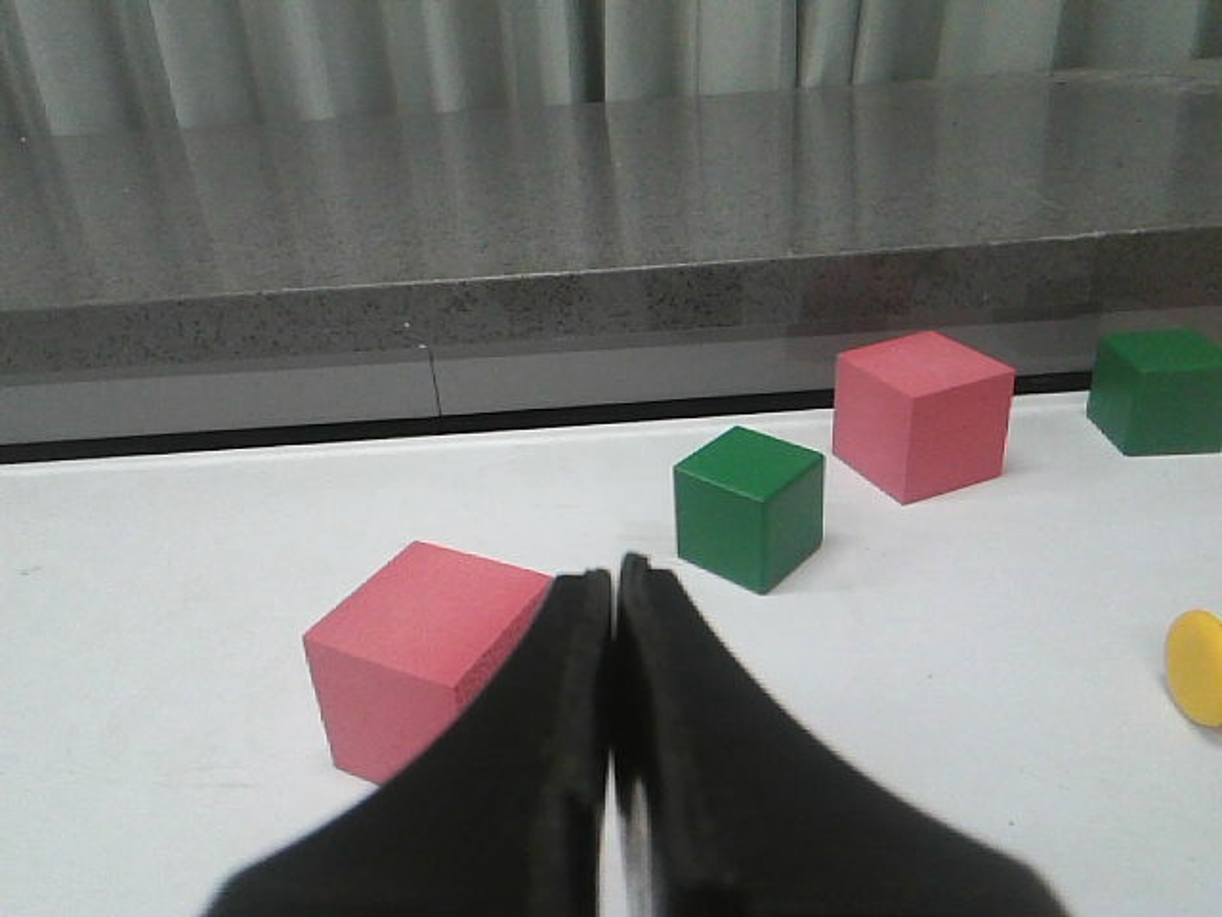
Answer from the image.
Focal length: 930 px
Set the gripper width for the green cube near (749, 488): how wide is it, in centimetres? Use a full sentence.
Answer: The green cube near (749, 488) has a width of 6.4 centimetres.
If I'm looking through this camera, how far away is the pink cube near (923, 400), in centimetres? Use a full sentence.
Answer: From the viewpoint of this photo, the pink cube near (923, 400) is 43.0 centimetres away.
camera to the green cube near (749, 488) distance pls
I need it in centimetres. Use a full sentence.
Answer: The depth of the green cube near (749, 488) is 38.4 centimetres.
